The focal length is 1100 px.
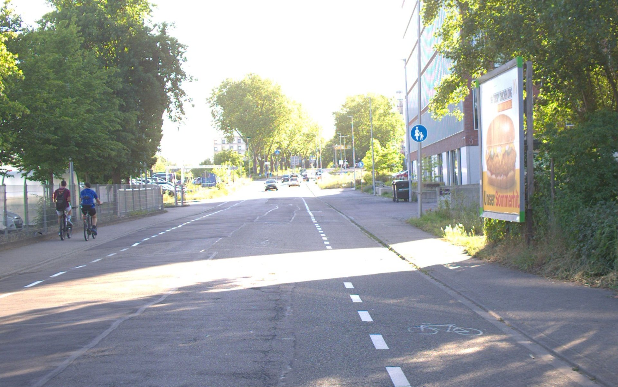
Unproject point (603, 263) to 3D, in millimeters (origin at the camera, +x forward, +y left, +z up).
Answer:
(15262, -4107, -1012)

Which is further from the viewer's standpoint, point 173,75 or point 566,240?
point 173,75

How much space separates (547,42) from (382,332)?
9.88 m

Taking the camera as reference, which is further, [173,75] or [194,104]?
[194,104]

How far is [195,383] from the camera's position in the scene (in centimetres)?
838

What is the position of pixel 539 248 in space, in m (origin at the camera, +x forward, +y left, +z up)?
(18.86, -3.98, -1.00)

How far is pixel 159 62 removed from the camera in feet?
174

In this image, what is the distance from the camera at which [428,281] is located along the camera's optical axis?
18.7m

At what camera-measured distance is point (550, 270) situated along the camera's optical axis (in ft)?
56.8

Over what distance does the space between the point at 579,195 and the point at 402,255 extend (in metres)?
8.77

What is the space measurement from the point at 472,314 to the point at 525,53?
7840mm

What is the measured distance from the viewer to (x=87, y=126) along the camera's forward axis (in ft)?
130

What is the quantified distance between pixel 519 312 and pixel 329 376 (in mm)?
5282

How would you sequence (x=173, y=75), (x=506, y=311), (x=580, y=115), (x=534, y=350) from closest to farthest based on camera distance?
(x=534, y=350) → (x=506, y=311) → (x=580, y=115) → (x=173, y=75)

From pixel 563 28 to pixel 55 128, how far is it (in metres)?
19.9

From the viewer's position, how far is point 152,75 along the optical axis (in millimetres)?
52565

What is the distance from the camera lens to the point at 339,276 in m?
18.8

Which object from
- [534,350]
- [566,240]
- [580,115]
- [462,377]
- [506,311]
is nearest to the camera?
[462,377]

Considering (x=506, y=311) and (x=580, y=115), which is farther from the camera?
(x=580, y=115)

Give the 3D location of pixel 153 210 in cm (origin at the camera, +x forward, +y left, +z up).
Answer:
(5942, 828, -114)

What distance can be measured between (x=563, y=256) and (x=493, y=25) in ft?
17.1

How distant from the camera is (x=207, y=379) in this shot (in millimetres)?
8567

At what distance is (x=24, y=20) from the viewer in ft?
107
